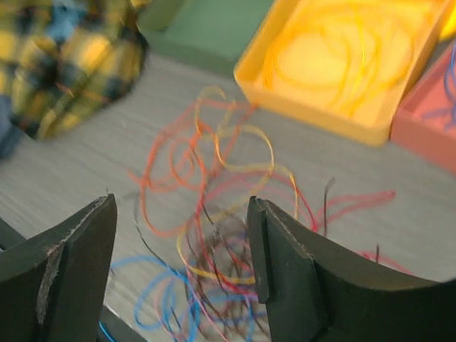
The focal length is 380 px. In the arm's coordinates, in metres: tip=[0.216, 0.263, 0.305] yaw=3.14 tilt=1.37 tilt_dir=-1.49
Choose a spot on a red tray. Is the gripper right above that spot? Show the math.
Red tray: pixel (443, 148)
Going straight down, the gripper lands at: (291, 302)
Error right in the picture ~ 0.164 m
Error up in the picture ~ 0.125 m
Picture right, in the arm's axes = (cos(yaw), sin(yaw)) = (cos(3.14), sin(3.14)) = (-1.000, 0.002)
Picture up, in the arm's axes = (-sin(yaw), cos(yaw)) = (-0.002, -1.000)
Move = error right * picture right + error up * picture up = 0.164 * (-1.000, 0.002) + 0.125 * (-0.002, -1.000) = (-0.164, -0.125) m
New position = tip + move = (0.216, 0.263) + (-0.164, -0.125) = (0.052, 0.138) m
Distance to move = sqrt((-0.164)**2 + (-0.125)**2) = 0.206 m
Lined up (within 0.02 m)? 0.206 >= 0.02, so no
